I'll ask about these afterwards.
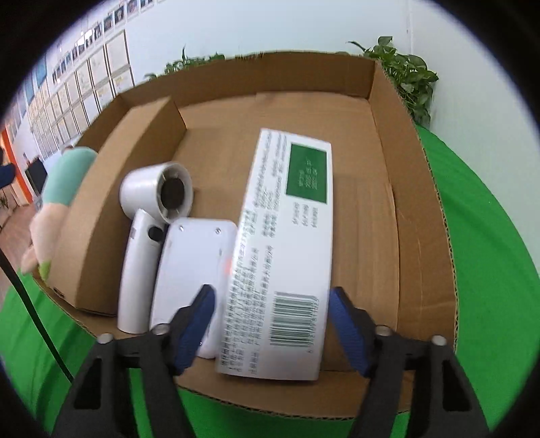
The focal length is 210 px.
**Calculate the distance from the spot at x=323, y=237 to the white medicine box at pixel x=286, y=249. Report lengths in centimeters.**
roughly 2.5 cm

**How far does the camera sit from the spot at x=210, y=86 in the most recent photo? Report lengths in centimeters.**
It's about 26.3 cm away.

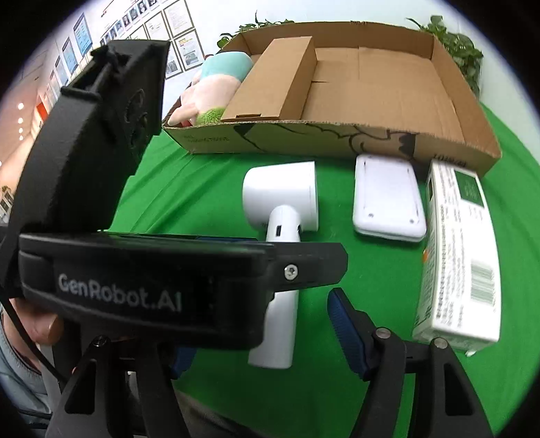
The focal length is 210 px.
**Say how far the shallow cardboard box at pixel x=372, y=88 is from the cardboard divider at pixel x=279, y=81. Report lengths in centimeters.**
My estimate is 15.9 cm.

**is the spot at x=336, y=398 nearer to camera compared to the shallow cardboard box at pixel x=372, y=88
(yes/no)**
Yes

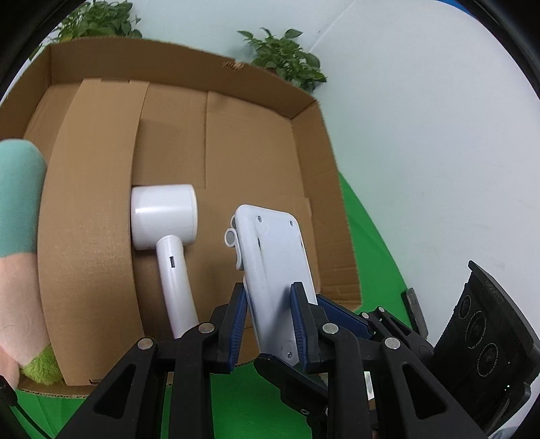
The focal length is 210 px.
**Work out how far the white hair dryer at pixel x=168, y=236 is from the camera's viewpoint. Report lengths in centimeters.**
15.8 cm.

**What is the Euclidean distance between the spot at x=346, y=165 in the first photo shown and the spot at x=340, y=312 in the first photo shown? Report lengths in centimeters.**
The distance is about 15.6 cm.

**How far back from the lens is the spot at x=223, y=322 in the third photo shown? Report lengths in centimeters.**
Its depth is about 8.6 cm.

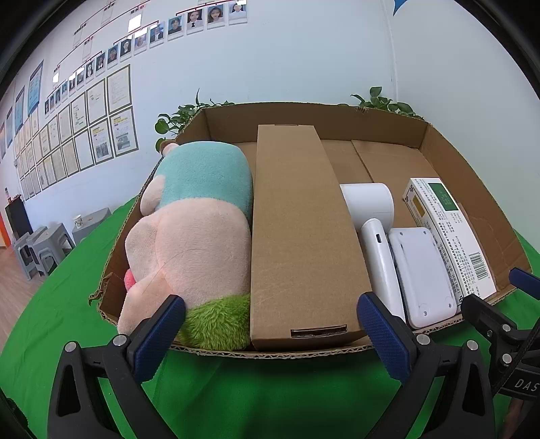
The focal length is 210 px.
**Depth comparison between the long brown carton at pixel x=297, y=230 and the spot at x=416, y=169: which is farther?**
The spot at x=416, y=169 sits farther back.

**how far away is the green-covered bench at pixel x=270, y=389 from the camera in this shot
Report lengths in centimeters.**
I'd say 12.8 cm.

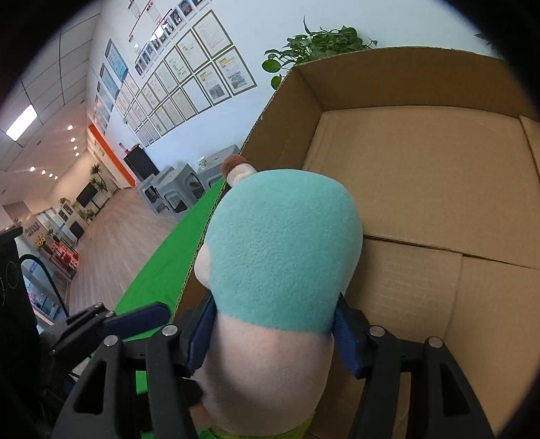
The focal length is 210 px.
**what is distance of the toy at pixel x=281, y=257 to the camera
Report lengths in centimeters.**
Estimated at 8.9 cm.

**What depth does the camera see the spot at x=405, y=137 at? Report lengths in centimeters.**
The spot at x=405, y=137 sits about 17.4 cm away.

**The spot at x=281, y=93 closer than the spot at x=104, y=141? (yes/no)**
Yes

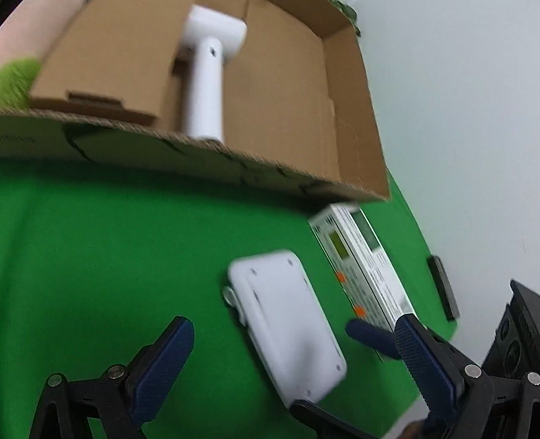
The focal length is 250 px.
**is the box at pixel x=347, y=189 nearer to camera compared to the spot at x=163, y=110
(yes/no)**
No

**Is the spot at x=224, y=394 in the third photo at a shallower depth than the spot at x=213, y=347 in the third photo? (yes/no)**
No

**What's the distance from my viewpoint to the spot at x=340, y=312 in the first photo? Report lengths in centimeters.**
I'd say 9.7 cm.

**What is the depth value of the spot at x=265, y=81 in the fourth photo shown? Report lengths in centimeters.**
It's about 91.6 cm away.

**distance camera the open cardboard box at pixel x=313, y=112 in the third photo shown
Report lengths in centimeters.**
That's 31.8 cm.

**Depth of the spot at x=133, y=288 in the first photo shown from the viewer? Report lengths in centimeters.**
The spot at x=133, y=288 in the first photo shown sits about 13.5 cm away.

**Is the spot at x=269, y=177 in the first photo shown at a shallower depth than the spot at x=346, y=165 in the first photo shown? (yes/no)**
Yes

